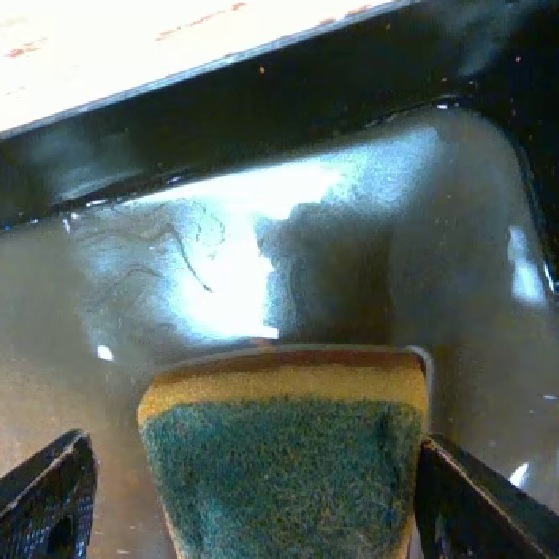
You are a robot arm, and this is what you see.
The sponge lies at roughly nine centimetres from the camera.
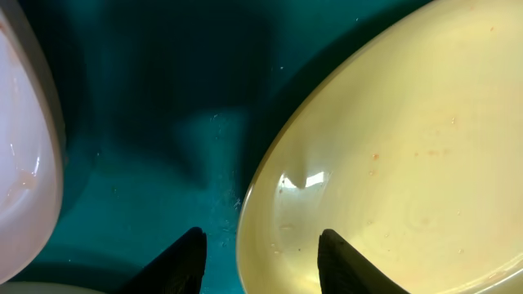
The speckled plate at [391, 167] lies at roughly eleven centimetres from the camera.
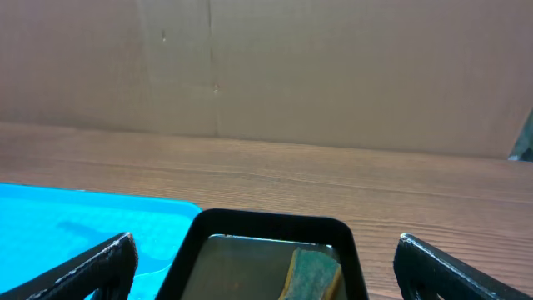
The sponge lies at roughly twenty-seven centimetres from the camera.
